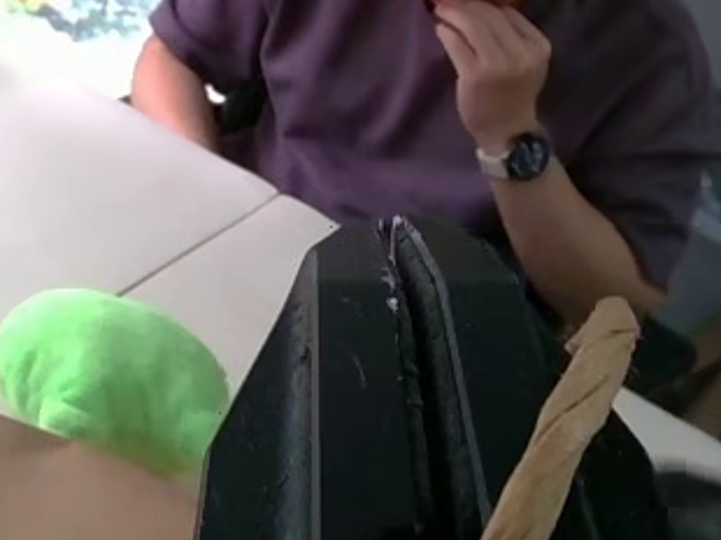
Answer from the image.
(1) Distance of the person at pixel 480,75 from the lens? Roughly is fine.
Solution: 71cm.
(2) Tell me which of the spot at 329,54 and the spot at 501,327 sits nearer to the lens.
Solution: The spot at 501,327.
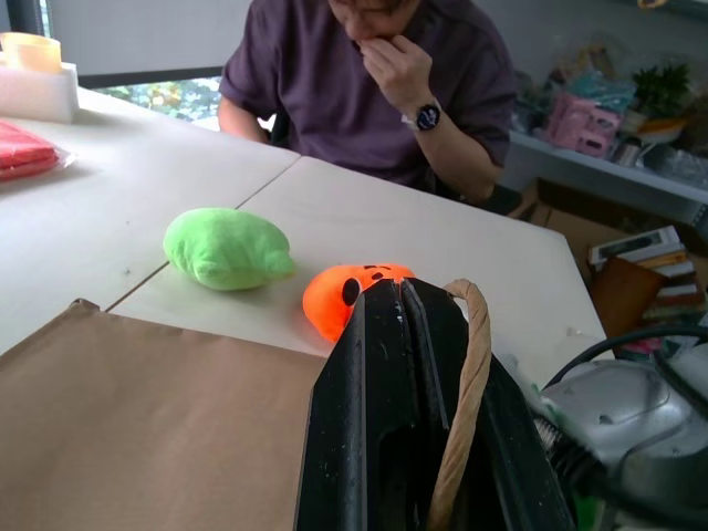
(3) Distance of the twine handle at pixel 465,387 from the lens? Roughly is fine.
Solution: 6cm.
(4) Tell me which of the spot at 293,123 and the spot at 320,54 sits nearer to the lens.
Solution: The spot at 320,54.
